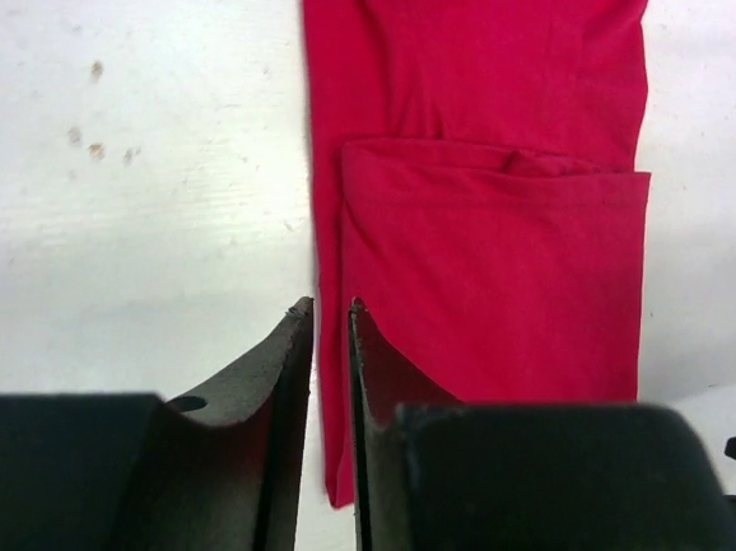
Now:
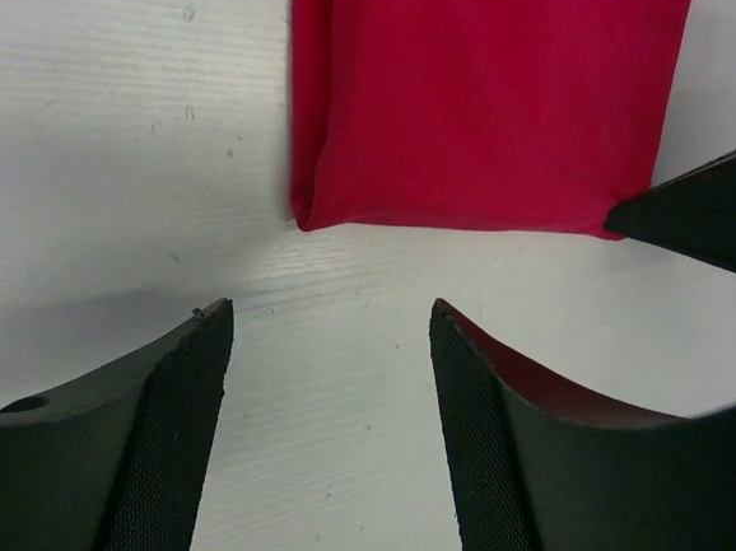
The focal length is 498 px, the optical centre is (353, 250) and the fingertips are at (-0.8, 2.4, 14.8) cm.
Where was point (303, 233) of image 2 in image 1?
[333, 509]
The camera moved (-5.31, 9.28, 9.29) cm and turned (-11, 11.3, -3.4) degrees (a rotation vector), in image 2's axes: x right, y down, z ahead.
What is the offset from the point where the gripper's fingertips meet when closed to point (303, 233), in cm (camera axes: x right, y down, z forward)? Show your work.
Match in image 1: (333, 509)
Lens distortion: small
Without the rotation = (333, 509) rotated by (11, -11.3, 3.4) degrees = (226, 398)
Parallax in y = 398 − 233 = 165 px
Pixels from centre = 398 − 250 = 148 px
Depth = (focal length × move down − pixels from centre × move ahead) ÷ parallax = (498 × 9.28 − 148 × 9.29) ÷ 165 = (4621.44 − 1374.92) ÷ 165 = 3246.52 ÷ 165 = 19.7 cm
Right of the camera = (x − centre x) × depth ÷ focal length = (303 − 353) × 19.7 ÷ 498 = -2.0 cm
Down from the camera = (y − centre y) × depth ÷ focal length = (233 − 250) × 19.7 ÷ 498 = -0.7 cm
Offset = (right, down, depth) − fingertips = (-2.0, -0.7, 19.7) − (-0.8, 2.4, 14.8) = (-1.2, -3.1, 4.9) cm
Between the fingers? no
